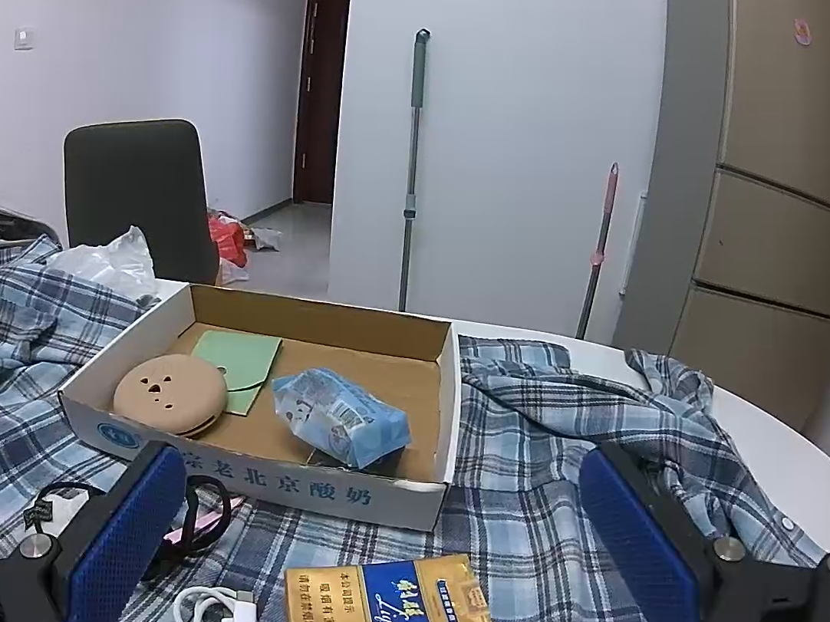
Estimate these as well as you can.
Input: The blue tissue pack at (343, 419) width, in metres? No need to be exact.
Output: Around 0.04 metres across.
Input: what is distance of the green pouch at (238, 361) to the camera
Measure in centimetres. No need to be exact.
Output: I'd estimate 36 centimetres.
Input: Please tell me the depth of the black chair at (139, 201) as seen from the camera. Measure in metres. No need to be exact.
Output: Looks like 1.01 metres.
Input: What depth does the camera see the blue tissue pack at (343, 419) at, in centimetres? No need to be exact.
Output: It's about 24 centimetres away.
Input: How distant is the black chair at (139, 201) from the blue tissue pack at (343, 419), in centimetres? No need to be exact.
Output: Estimated: 99 centimetres.
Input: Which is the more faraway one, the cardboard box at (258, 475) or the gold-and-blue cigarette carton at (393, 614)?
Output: The cardboard box sits farther back.
